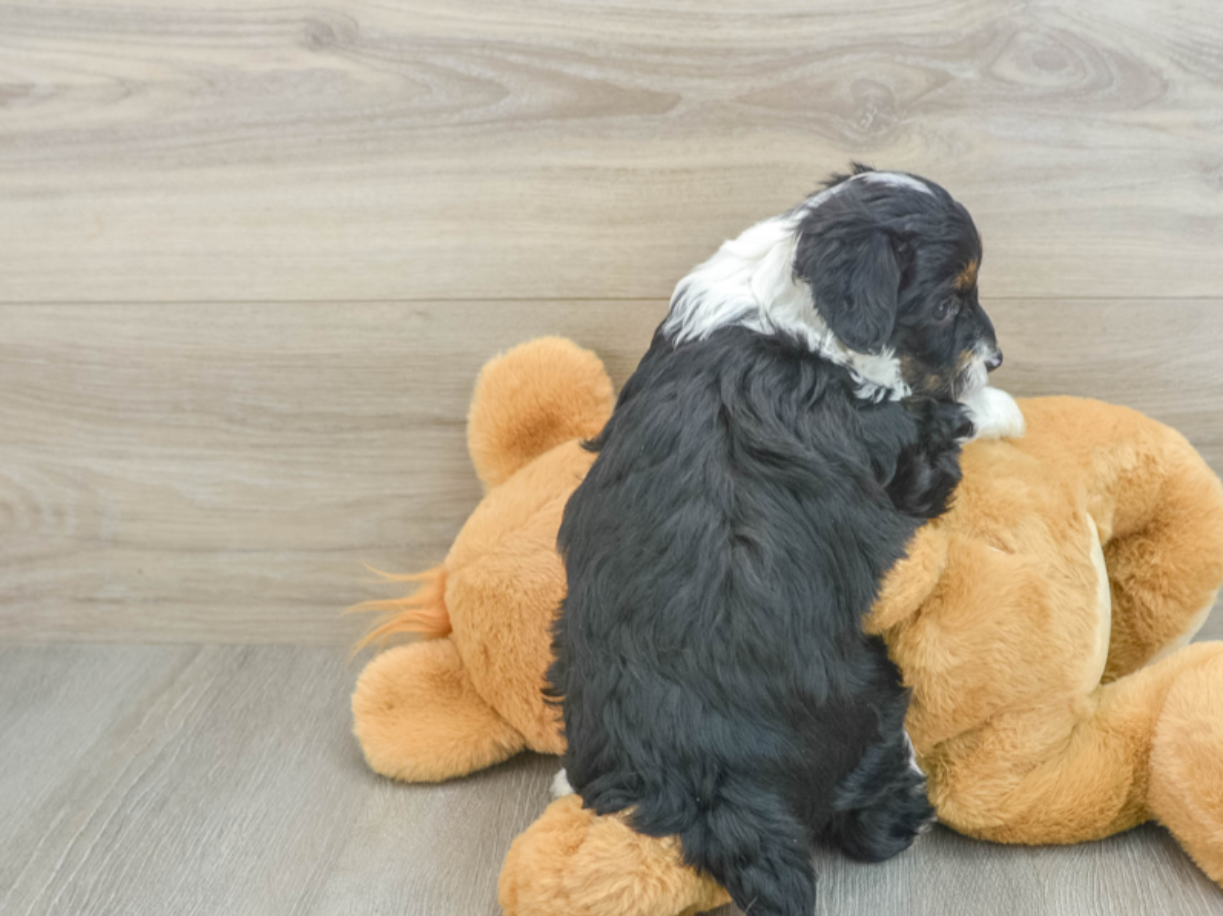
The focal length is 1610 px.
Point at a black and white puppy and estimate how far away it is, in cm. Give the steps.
Location: (777, 548)
Edges: (709, 873), (857, 168)
Size in the image = sqrt((857 - 709)**2 + (873 - 168)**2) = 720 px
Actual size ~ 30.5 cm
Depth = focal length * actual size / size in the image = 1610 * 30.5 / 720 = 68.2 cm
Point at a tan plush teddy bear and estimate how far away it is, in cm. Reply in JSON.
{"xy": [975, 654], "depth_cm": 71.0}
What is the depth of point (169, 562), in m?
0.958
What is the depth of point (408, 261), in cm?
87.2
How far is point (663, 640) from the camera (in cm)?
66.9
